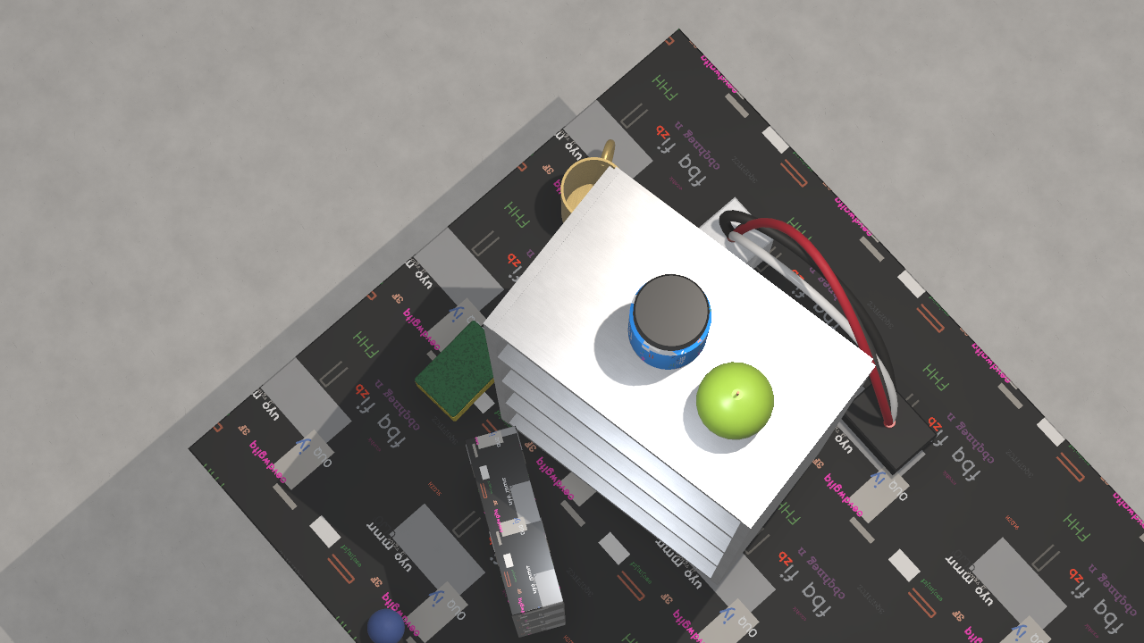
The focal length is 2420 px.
Please tell me the depth of pixel (164, 369) as seen from the camera. Reply in plain English. Answer: 12.2 feet from the camera.
Tell me how far into the scene the jar seen at (669, 321) sits, measured from the camera. Reply in plain English. Answer: Close to 7.2 feet.
From the camera's point of view, is the ball seen at (385, 626) or pixel (1010, 149) farther away? Reply in plain English. Answer: Pixel (1010, 149) sits farther back.
Q: distance between the box seen at (517, 531) and the jar seen at (669, 321)? Reply in plain English. Answer: Estimated: 1.3 feet.
Work out how far the box seen at (517, 531) is from the camera's viewpoint. Reply in plain English. Answer: 8.2 feet from the camera.
how far away is the sponge seen at (458, 372) from the camera in this shot
Reply in plain English. Answer: The depth is 9.2 feet.
what is distance of pixel (382, 629) to the camera
Reply in plain English. Answer: About 9.0 feet from the camera.
